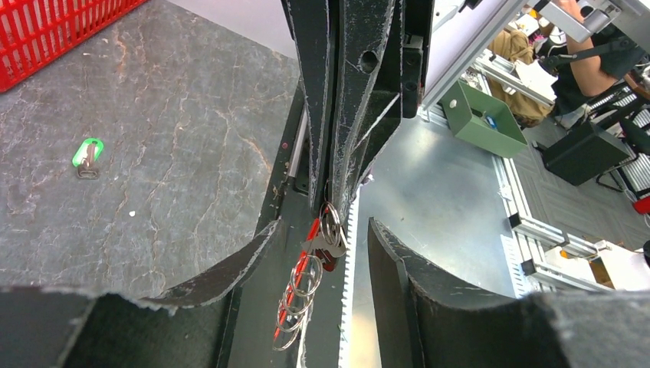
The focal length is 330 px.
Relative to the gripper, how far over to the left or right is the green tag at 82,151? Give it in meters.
Best guess: 0.313 m to the left.

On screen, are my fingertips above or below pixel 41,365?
The fingertips appear above pixel 41,365 in the picture.

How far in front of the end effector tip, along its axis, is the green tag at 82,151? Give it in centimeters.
It's 21.9 cm.

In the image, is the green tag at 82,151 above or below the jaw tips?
The green tag at 82,151 appears above the jaw tips in the image.

